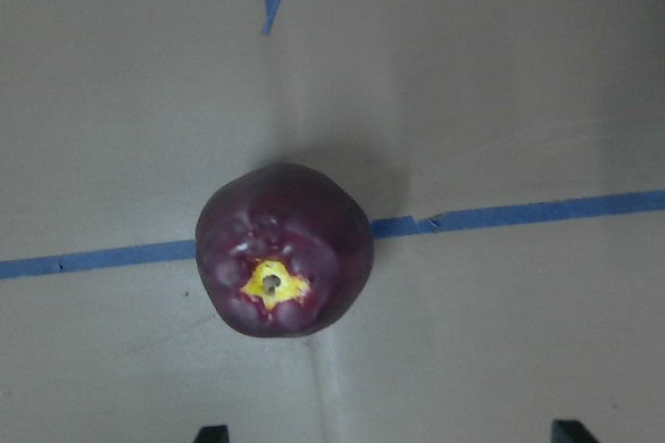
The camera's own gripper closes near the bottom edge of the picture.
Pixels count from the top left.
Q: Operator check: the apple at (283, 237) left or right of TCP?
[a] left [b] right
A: a
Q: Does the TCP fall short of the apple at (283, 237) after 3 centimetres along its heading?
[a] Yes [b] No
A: a
